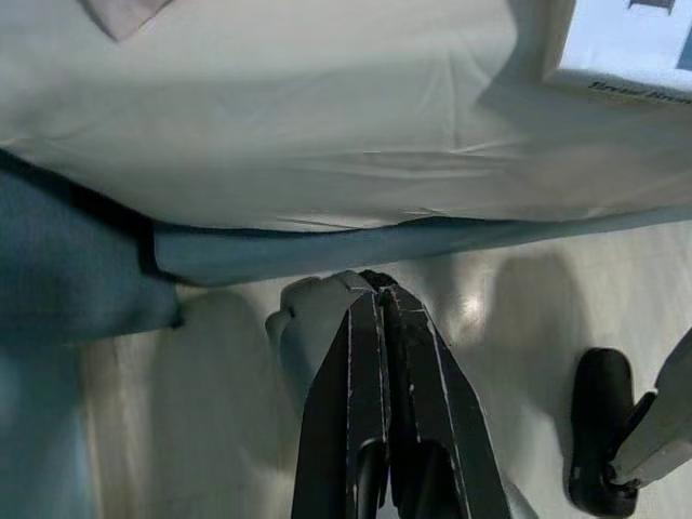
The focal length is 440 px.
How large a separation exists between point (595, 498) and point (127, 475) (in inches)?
23.71

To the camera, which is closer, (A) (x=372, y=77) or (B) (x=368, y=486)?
(B) (x=368, y=486)

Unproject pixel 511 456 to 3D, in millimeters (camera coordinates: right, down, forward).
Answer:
(210, 257, 568)

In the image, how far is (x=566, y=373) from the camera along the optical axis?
604 millimetres

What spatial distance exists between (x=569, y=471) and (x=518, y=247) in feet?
0.998

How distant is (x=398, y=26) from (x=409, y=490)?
149mm

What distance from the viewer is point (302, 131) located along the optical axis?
18.5 cm

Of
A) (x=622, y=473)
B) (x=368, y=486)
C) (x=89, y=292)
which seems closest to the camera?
(x=368, y=486)

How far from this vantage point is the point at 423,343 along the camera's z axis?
80mm

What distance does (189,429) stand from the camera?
0.576 m

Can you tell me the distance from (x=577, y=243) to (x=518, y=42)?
549 millimetres

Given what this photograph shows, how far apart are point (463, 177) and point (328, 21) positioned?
0.351 feet

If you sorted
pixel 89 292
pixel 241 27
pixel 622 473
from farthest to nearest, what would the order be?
pixel 622 473
pixel 89 292
pixel 241 27

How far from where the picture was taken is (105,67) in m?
0.155

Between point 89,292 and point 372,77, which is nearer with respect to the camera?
point 372,77

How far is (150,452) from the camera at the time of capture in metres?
0.568

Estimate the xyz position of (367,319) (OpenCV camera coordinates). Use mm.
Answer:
(3, 12, 87)

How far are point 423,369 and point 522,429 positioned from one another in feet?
1.925

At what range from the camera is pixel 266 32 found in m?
0.155

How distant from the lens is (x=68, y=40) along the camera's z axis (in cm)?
15.3

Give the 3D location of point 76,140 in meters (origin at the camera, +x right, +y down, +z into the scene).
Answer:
(-0.118, -0.051, 0.189)

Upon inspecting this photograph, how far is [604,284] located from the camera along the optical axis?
0.628m
